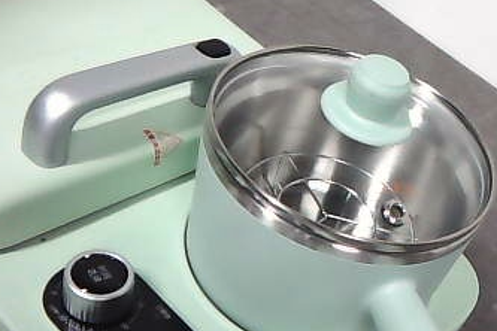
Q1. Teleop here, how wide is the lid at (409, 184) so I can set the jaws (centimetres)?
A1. about 9.9 centimetres

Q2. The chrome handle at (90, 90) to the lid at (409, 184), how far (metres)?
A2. about 0.180 metres

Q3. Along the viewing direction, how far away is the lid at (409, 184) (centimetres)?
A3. about 39.4 centimetres

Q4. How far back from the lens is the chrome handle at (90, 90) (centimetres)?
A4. about 34.5 centimetres

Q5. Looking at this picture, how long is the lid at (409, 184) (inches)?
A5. about 6.1 inches

